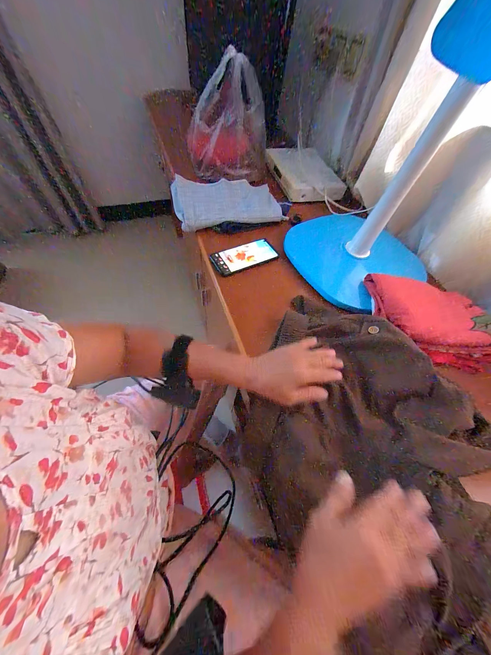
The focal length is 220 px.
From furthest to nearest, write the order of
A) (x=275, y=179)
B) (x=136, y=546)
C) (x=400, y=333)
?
(x=275, y=179) → (x=400, y=333) → (x=136, y=546)

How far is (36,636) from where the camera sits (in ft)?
0.479

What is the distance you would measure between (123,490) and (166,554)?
16.8cm

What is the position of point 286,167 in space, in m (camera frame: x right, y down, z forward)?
(0.124, -0.487, 0.655)

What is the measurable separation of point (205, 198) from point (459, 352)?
26.00 inches

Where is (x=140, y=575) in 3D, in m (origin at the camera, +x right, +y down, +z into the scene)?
(-0.109, 0.256, 0.236)

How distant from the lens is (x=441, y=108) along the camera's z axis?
0.312 m

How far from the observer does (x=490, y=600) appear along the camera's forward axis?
25.5cm

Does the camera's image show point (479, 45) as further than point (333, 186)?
No

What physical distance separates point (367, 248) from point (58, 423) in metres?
0.620

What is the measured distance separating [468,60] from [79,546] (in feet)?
2.163

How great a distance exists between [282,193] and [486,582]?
82.9 centimetres

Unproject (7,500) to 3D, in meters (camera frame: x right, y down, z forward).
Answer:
(-0.159, 0.113, 0.148)

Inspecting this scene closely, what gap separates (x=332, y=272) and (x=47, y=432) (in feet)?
2.065

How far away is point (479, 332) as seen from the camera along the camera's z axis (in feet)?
1.356

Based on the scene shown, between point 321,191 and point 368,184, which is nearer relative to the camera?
point 368,184

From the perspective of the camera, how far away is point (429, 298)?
44.9 cm

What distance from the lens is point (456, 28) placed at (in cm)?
24.7

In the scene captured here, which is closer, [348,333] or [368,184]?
[348,333]

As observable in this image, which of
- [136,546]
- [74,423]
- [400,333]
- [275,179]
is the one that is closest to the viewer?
[74,423]

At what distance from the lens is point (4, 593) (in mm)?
136

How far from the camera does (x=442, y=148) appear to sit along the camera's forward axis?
0.486 meters

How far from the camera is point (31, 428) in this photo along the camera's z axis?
17.9cm
